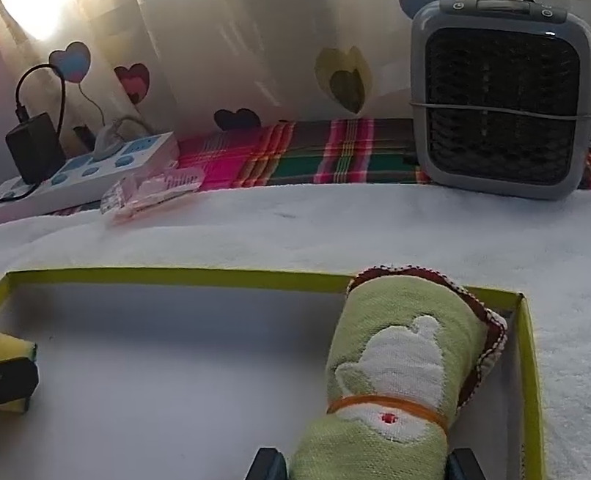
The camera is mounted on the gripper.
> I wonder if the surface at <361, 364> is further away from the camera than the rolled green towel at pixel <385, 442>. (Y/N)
Y.
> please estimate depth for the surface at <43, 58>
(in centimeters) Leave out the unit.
39.2
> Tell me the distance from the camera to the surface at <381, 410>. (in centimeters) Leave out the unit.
10.6
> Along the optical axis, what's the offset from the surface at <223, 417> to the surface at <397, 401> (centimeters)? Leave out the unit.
-5.6
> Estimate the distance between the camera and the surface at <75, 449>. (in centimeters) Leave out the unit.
16.2
